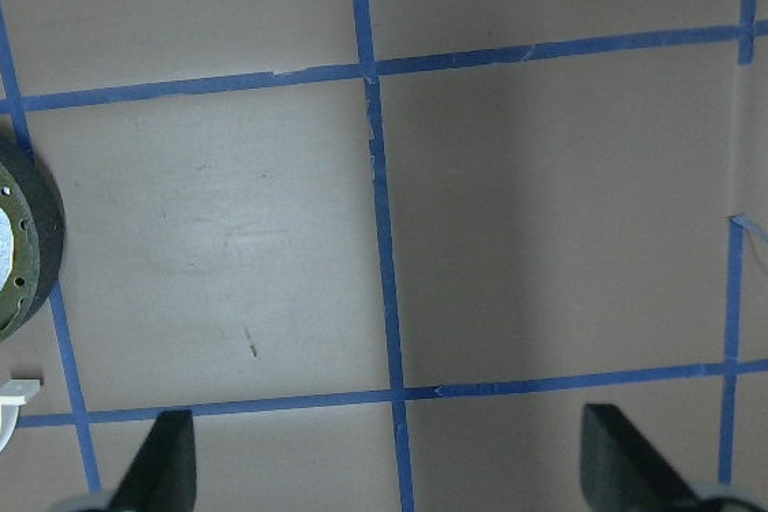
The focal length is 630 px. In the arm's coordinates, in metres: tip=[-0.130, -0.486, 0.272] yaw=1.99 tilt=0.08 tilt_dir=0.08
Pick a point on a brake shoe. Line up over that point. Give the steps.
Brake shoe: pixel (10, 234)
Going straight down, the gripper lands at: (365, 201)
Gap right in the image ≈ -0.244 m
Gap up in the image ≈ -0.015 m
Image right, in the arm's axes = (cos(yaw), sin(yaw)) = (cos(1.99), sin(1.99)) = (-0.407, 0.913)
Image up, in the arm's axes = (-sin(yaw), cos(yaw)) = (-0.913, -0.407)
Move = gap right * image right + gap up * image up = -0.244 * (-0.407, 0.913) + (-0.015) * (-0.913, -0.407) = (0.113, -0.217) m
New position = tip + move = (-0.130, -0.486) + (0.113, -0.217) = (-0.017, -0.703) m
Length of the move = sqrt(0.113^2 + (-0.217)^2) = 0.245 m
Lined up before moving (within 0.02 m)? 0.245 >= 0.02, so no
